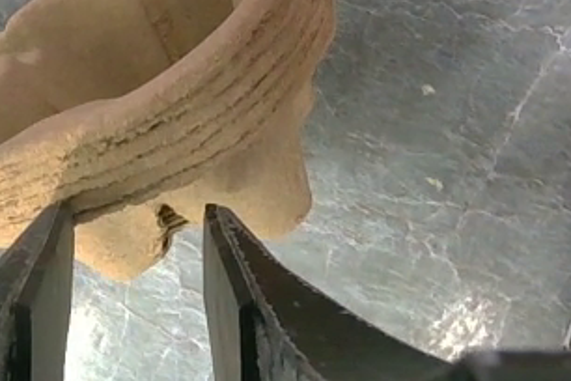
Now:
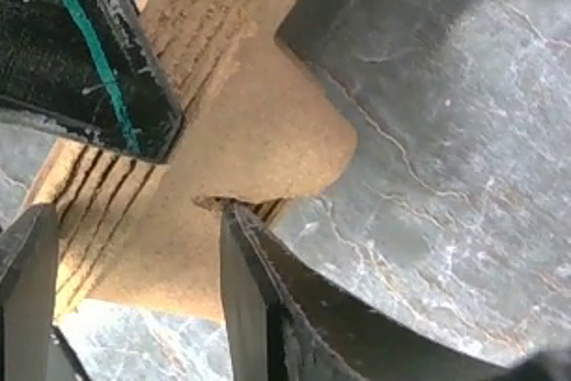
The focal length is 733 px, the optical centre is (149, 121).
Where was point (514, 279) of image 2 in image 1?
hidden
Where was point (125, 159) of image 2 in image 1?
moved
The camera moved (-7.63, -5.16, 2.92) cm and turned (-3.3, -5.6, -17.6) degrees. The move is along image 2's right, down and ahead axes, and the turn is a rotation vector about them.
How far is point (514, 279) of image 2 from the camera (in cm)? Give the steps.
In image 1: hidden, so can't triangulate
Depth by eye ≈ 20.8 cm
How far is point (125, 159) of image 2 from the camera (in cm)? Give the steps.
In image 1: it moved, so can't triangulate
Depth by eye ≈ 14.9 cm
